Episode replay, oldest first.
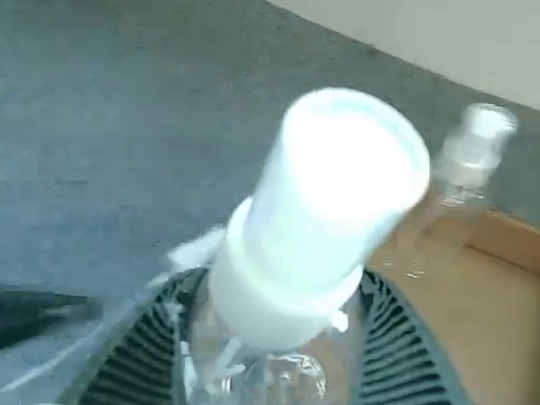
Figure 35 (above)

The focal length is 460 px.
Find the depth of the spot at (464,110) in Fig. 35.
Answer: roughly 40.2 cm
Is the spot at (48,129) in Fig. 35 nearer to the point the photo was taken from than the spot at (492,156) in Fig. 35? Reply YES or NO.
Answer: NO
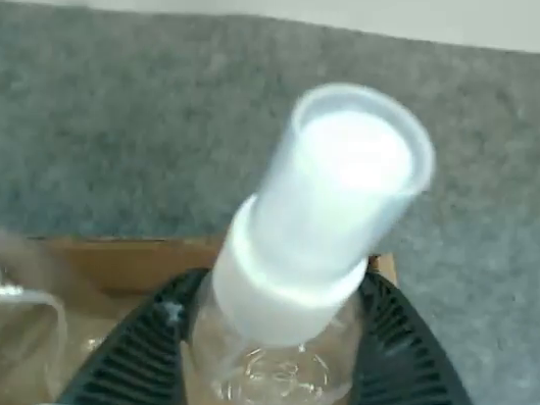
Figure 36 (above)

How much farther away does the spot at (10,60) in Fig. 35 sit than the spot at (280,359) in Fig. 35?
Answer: roughly 34.1 cm
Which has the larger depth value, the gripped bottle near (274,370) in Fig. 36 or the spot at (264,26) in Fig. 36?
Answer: the spot at (264,26) in Fig. 36
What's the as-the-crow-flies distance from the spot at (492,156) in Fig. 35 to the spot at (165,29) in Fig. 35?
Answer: roughly 37.1 cm
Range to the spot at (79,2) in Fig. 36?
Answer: roughly 28.6 cm
